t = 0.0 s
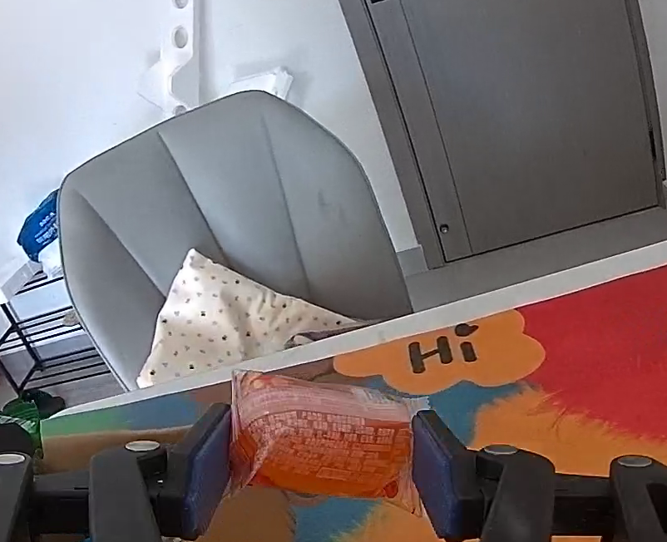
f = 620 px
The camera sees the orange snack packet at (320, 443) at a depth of 0.12 m.
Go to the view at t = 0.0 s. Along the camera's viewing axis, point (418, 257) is 2.05 m out.
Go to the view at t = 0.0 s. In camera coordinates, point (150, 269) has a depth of 0.87 m.
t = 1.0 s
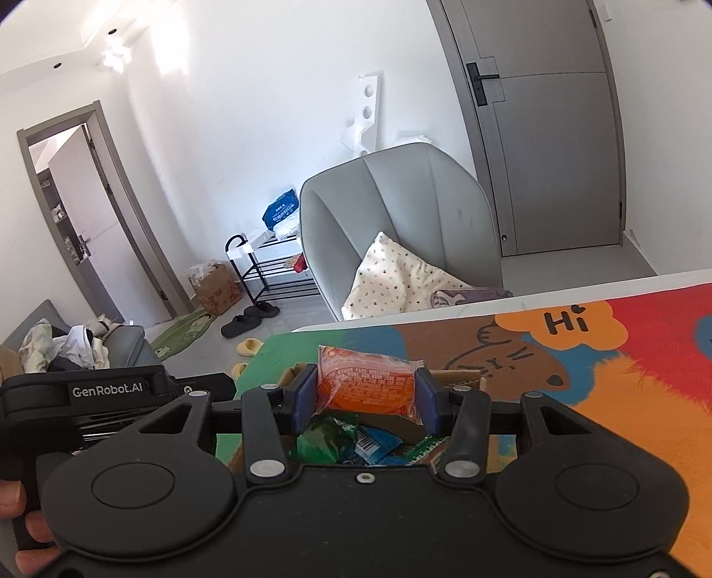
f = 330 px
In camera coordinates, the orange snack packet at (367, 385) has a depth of 0.13 m.
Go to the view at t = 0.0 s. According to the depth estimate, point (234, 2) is 1.69 m from the camera.
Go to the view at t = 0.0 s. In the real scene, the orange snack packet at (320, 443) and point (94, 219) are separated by 0.80 m, point to point.
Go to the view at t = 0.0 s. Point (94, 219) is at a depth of 0.84 m.
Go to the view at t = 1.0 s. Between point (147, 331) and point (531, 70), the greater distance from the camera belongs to point (147, 331).
